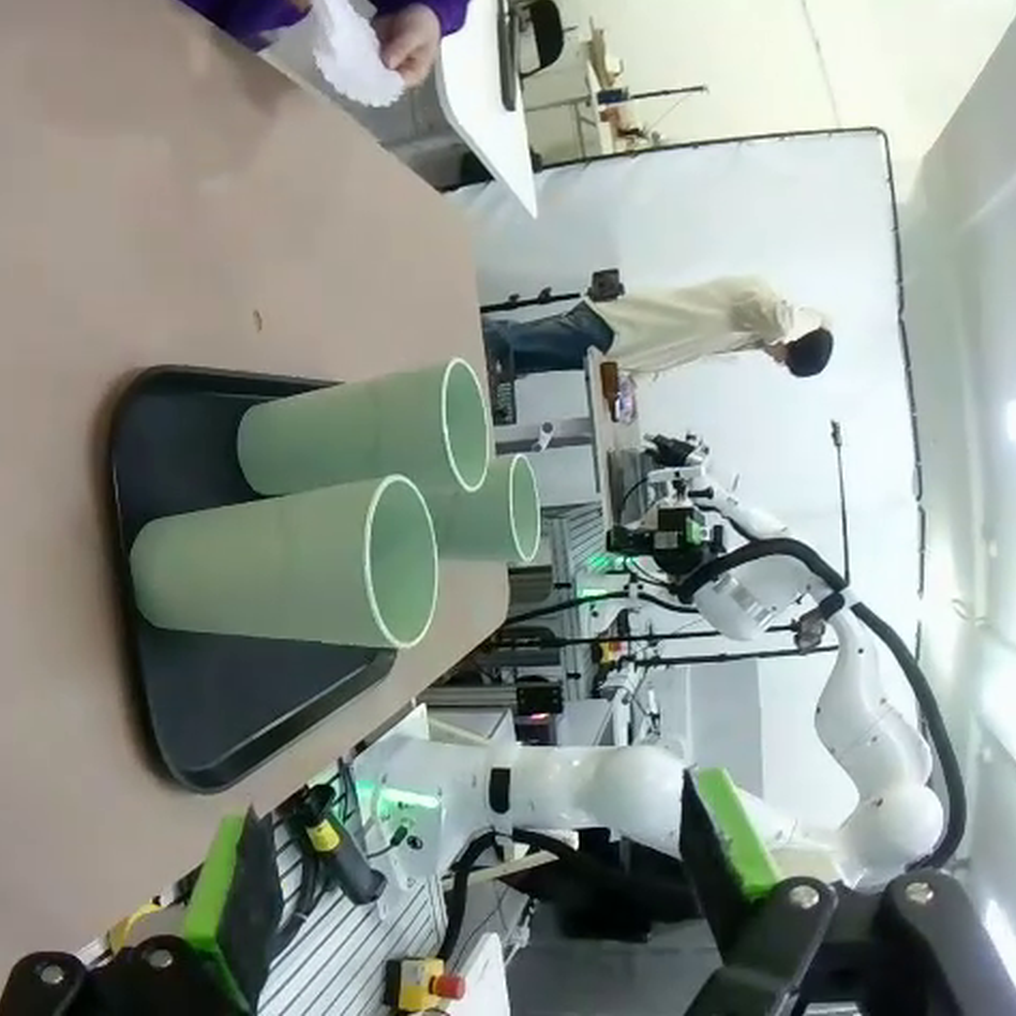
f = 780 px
Q: how wide the cup near (x=333, y=564) is?
A: 2.8 in or so.
Q: Tell me the distance from the viewpoint to the black tray.
A: 19.5 in from the camera.
Q: how long is the cup near (x=333, y=564)
A: It's about 6.6 in long.
